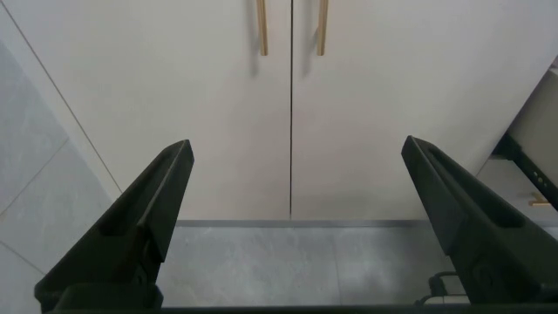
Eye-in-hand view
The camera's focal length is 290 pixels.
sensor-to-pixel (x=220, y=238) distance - 76.4 cm
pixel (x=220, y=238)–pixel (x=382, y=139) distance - 49.5 cm
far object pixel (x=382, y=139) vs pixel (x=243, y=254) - pixel (x=243, y=254)
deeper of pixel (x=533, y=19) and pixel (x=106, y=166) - pixel (x=106, y=166)
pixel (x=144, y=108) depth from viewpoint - 45.9 cm
